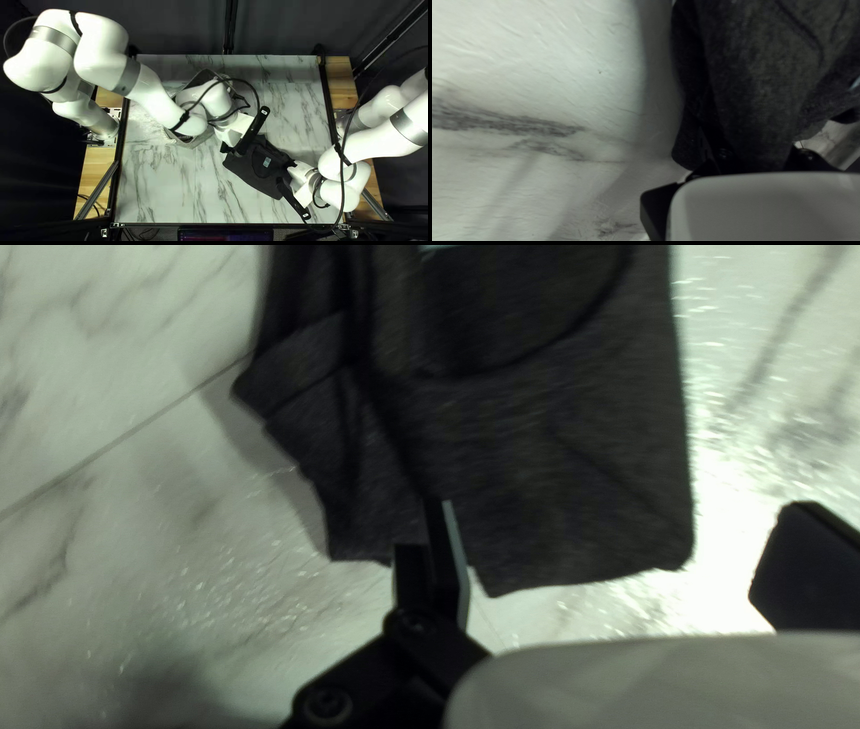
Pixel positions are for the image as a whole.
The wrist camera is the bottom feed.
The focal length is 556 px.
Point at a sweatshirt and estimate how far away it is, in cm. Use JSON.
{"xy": [534, 462], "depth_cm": 21.8}
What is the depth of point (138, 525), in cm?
28.7
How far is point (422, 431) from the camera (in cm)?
21.6
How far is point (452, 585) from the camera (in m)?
0.113
